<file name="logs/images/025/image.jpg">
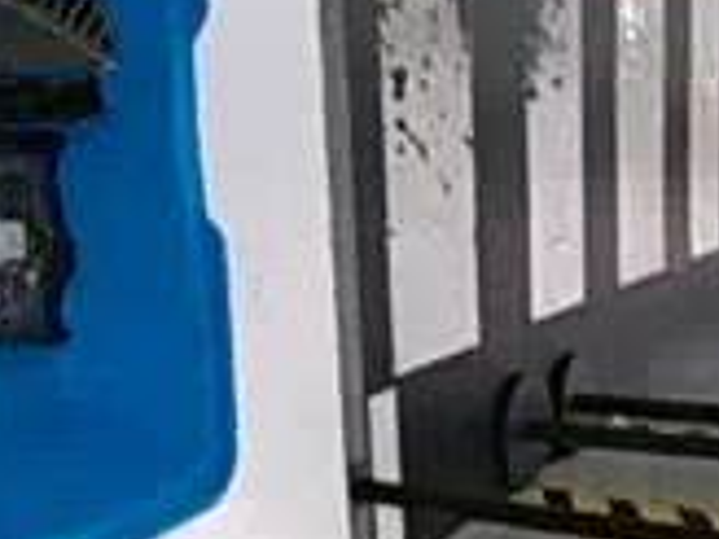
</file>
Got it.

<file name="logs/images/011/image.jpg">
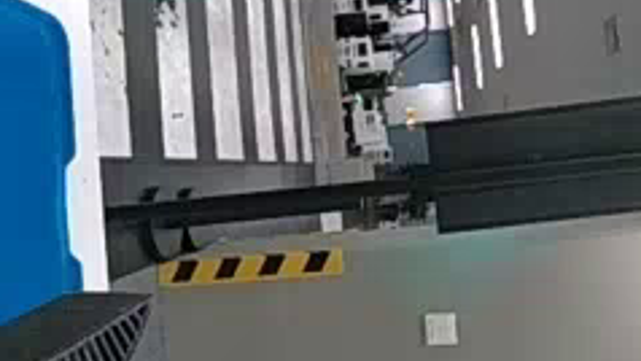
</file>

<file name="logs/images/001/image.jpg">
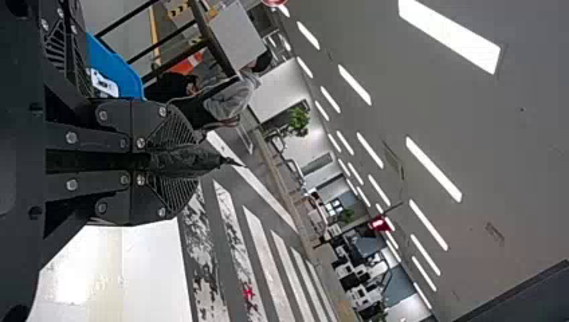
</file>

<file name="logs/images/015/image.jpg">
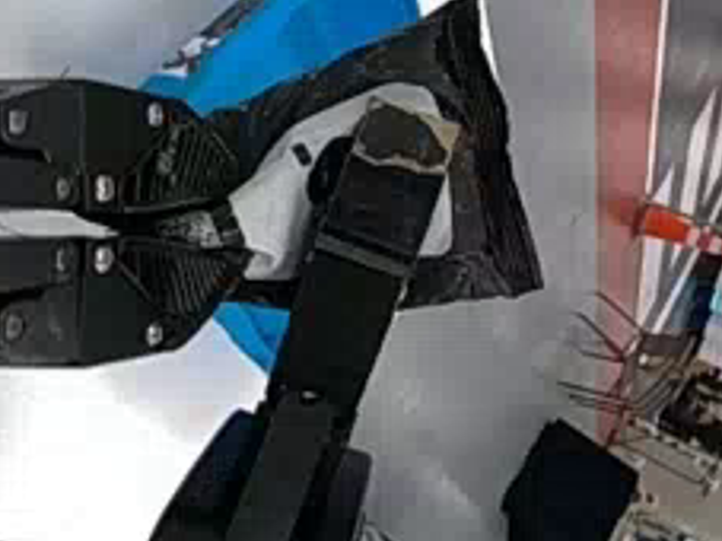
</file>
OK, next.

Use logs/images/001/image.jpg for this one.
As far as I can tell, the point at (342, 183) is 823cm from the camera.
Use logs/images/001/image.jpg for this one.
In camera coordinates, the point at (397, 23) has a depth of 343cm.
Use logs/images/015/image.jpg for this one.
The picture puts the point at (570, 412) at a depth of 540cm.
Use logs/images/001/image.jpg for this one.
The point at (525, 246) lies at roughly 322cm from the camera.
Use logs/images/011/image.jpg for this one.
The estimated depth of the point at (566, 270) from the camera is 231cm.
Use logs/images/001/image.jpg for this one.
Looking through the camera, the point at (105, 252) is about 42cm away.
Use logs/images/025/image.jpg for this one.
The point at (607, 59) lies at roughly 310cm from the camera.
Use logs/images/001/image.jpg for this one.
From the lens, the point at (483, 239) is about 411cm away.
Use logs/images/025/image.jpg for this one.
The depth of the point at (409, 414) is 213cm.
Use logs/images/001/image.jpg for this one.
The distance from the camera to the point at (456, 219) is 464cm.
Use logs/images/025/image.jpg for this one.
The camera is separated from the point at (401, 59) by 207cm.
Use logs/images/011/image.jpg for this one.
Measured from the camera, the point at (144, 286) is 243cm away.
